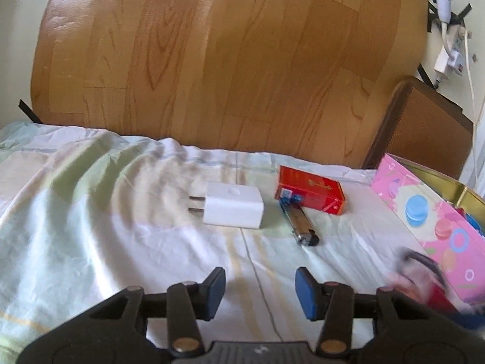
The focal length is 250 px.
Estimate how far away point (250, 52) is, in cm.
34.4
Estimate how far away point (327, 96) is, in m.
0.41
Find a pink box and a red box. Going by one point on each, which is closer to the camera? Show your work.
Pink box: pixel (468, 261), depth: about 20.8 cm
Red box: pixel (320, 193), depth: about 30.0 cm
Compare the depths: 20.8 < 30.0
Answer: pink box
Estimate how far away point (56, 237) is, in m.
0.15
